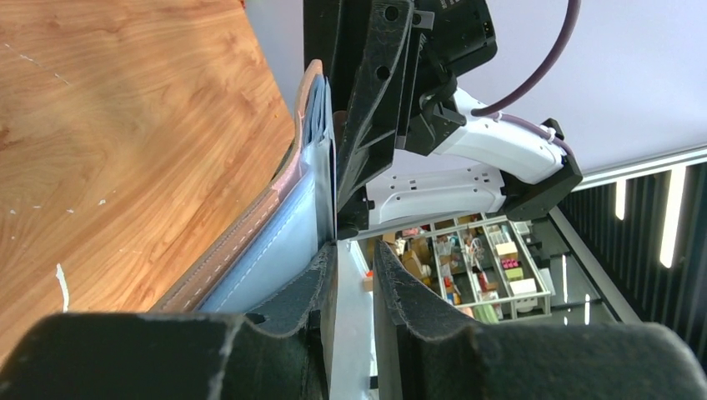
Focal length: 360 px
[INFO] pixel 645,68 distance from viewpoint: 68.0 cm.
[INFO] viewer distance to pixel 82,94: 28.4 cm.
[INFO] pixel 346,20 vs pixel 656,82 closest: Pixel 346,20.
